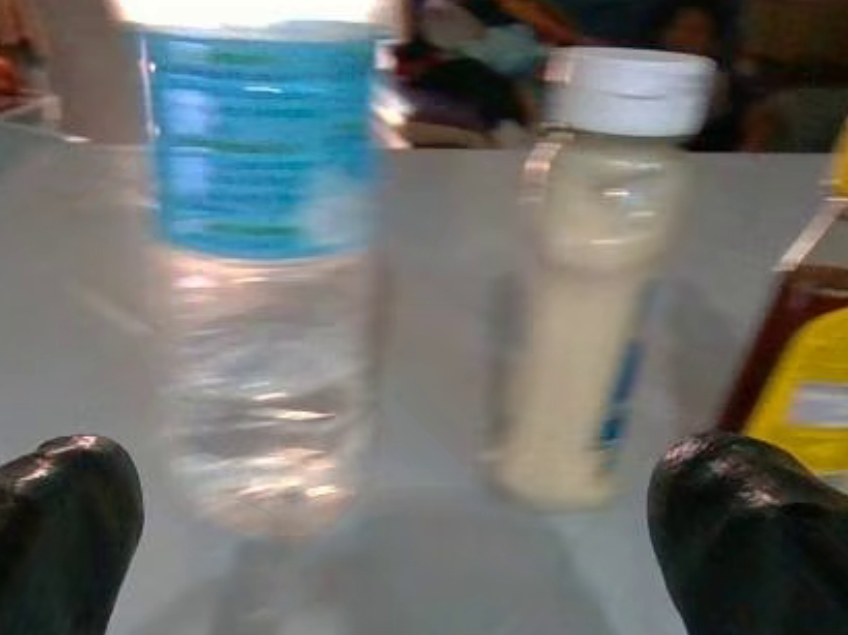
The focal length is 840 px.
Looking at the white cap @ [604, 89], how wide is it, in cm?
2.1 centimeters
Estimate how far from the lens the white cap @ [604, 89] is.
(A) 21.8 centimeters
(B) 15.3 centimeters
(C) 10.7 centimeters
A
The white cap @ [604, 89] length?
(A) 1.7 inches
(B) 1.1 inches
A
